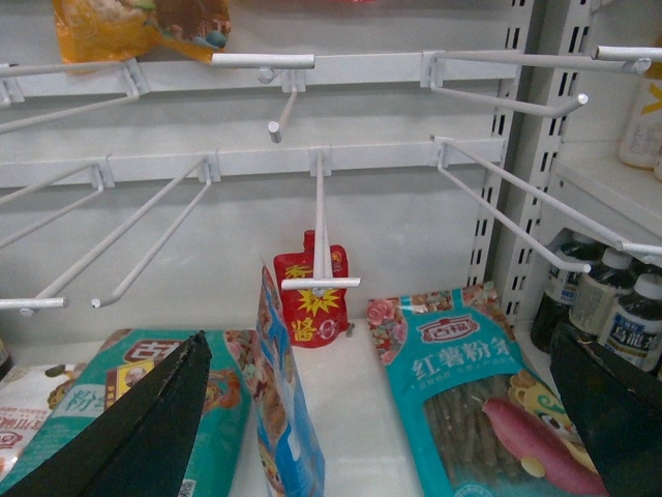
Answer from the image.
Does the upright blue bag located at <284, 404> appear closer to the camera than the teal noodle bag located at <481, 404> in this picture?
yes
From this vantage point, how far off is point <207, 230>, in mm? Use a full sentence.
Measured from the camera, point <207, 230> is 547 mm away.
How far do you reckon point <78, 366> is from the upright blue bag located at <284, 404>, in mm? Use a full sentence.
The Euclidean distance from point <78, 366> to the upright blue bag located at <284, 404> measures 405 mm.
What's the camera depth reading for point <333, 420>, in mm? Use a full sentence.
The distance between the lens and point <333, 420> is 484 mm.
Judging from the image, how far is the teal noodle bag located at <481, 404> from point <374, 80>, in mm? Use a full sentence.
A string stretched from the teal noodle bag located at <481, 404> to point <374, 80> would measure 368 mm.
what depth is point <328, 181> at
Measure in mm. Use a full sentence.
Point <328, 181> has a depth from the camera of 529 mm.
